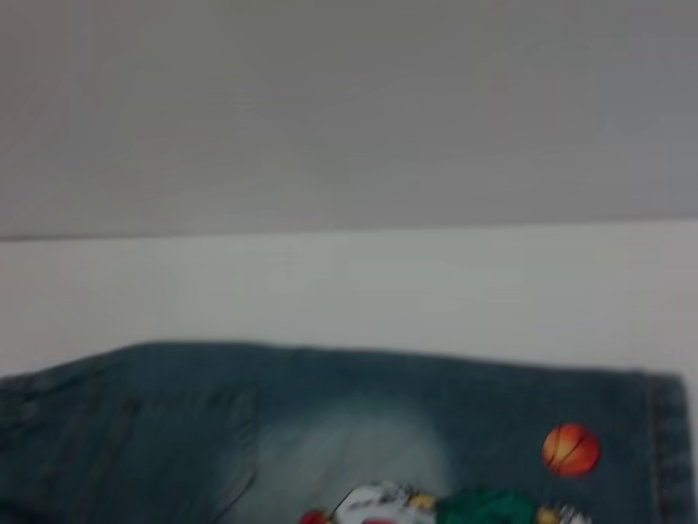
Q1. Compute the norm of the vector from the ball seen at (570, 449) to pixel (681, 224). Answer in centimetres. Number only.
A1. 17.0

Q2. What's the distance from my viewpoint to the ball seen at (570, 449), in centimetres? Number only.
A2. 33.6

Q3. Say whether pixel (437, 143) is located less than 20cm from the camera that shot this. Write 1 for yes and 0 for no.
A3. 0

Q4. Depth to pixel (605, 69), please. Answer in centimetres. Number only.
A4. 34.6

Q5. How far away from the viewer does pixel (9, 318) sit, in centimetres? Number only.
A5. 60.7

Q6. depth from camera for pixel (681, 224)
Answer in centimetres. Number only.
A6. 41.4

